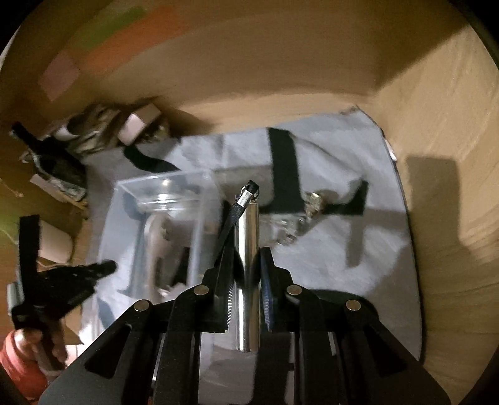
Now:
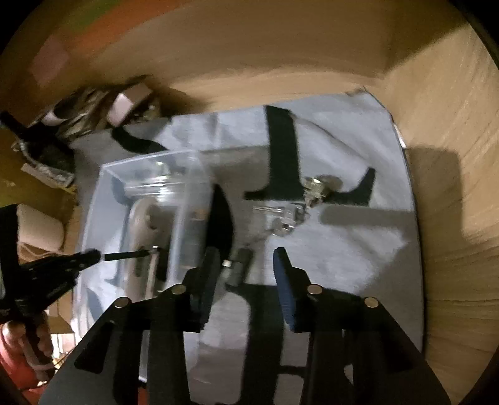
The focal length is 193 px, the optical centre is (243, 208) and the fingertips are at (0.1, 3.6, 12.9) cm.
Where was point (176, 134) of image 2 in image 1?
[185, 154]
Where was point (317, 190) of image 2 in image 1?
[317, 203]
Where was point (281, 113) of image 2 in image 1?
[282, 134]
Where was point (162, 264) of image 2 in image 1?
[178, 273]
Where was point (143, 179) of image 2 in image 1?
[156, 196]
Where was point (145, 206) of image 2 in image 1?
[160, 221]
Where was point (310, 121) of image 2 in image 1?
[308, 141]
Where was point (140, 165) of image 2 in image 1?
[153, 182]
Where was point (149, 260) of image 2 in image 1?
[166, 270]
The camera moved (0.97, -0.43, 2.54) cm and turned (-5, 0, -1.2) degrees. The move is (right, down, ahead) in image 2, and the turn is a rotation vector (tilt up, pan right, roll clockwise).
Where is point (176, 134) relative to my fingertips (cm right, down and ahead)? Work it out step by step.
Same point in image 1: (185, 154)
Lens distortion: small
Corrected for the turn = (185, 154) rotated by (5, 0, 1.2) degrees = (185, 134)
Shift in x = 185 - 176 = 9 px, too small to triangulate
Depth ~ 27.3 cm
Right of the camera ~ -10.6 cm
Down from the camera ~ -11.6 cm
Offset = (right, down, depth) - fingertips = (-10.6, -11.6, 27.3) - (0.1, 3.6, 12.9) = (-10.7, -15.2, 14.4) cm
Between the fingers? no
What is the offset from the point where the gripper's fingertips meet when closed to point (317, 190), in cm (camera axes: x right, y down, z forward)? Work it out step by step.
Same point in image 1: (317, 203)
Lens distortion: small
Corrected for the turn = (317, 203) rotated by (5, 0, 1.2) degrees = (318, 188)
Shift in y = 188 - 190 = -2 px, too small to triangulate
Depth ~ 19.0 cm
Right of the camera ~ 7.8 cm
Down from the camera ~ -1.8 cm
Offset = (right, down, depth) - fingertips = (7.8, -1.8, 19.0) - (0.1, 3.6, 12.9) = (7.7, -5.4, 6.1) cm
Between the fingers? no
